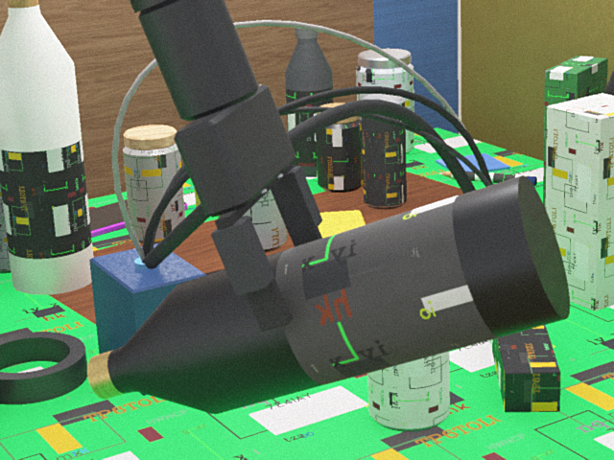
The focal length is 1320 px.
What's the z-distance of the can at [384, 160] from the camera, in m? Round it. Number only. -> 1.6
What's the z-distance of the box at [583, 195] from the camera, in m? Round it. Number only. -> 1.2
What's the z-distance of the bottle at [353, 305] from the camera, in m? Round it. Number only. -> 0.8
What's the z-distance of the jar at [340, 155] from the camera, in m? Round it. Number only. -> 1.7
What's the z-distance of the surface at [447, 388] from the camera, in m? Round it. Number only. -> 1.1
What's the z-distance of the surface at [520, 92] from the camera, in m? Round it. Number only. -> 1.9
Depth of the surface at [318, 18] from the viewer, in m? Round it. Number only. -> 2.0
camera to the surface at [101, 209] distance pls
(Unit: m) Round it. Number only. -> 1.6
